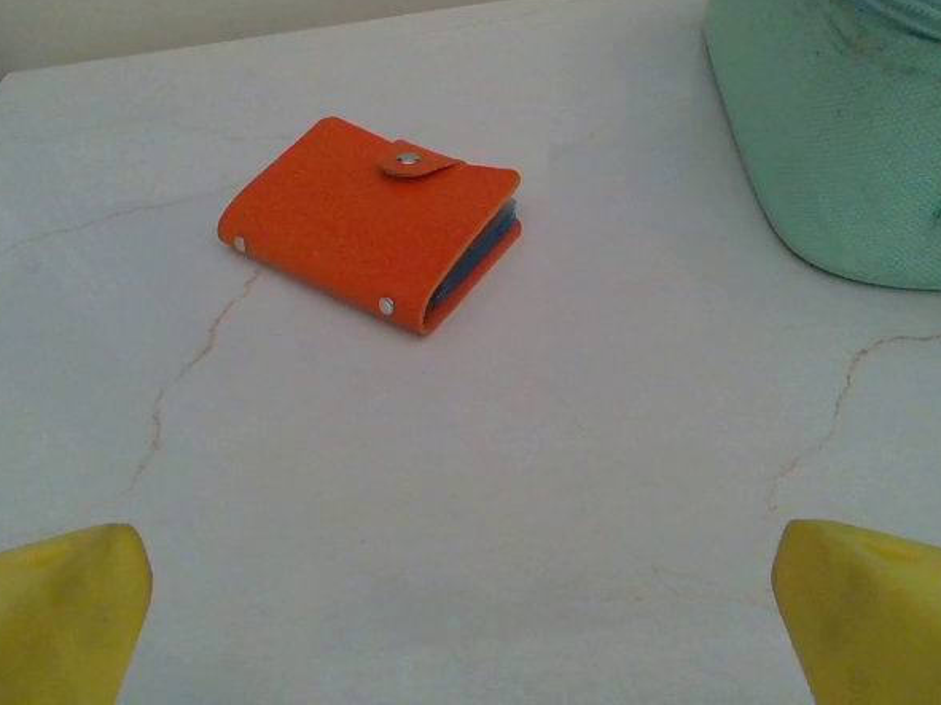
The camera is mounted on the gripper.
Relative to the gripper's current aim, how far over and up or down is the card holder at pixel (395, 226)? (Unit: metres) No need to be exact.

left 0.02 m, then up 0.01 m

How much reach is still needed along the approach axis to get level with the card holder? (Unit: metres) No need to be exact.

around 0.15 m

